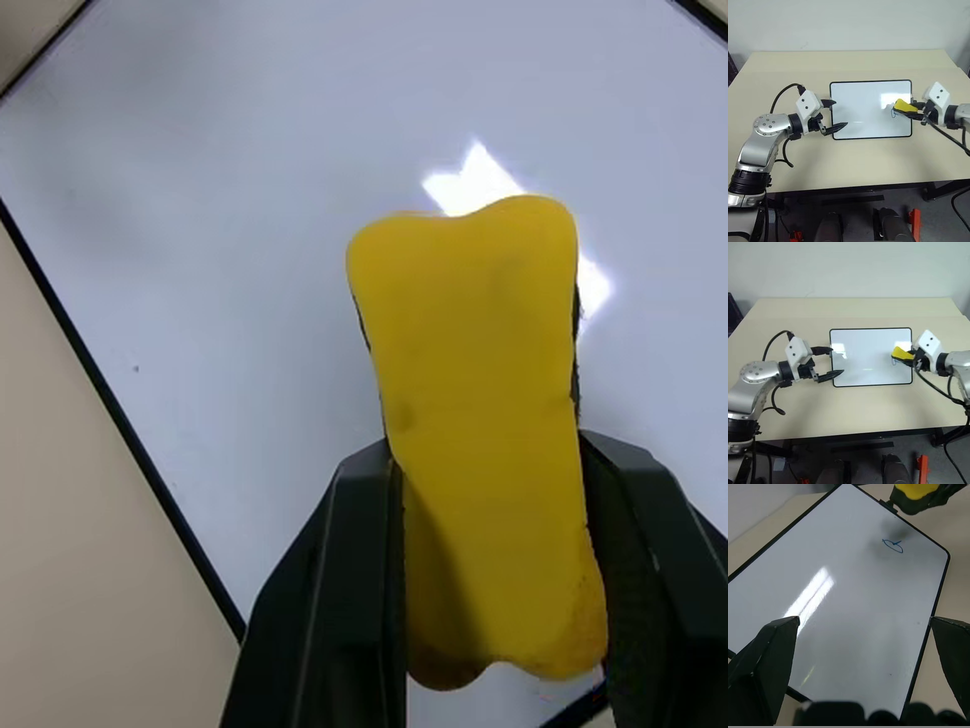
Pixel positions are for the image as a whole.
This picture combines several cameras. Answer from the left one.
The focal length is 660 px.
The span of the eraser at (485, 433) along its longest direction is 60 mm.
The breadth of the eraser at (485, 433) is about 25 mm.
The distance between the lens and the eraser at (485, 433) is 87 mm.
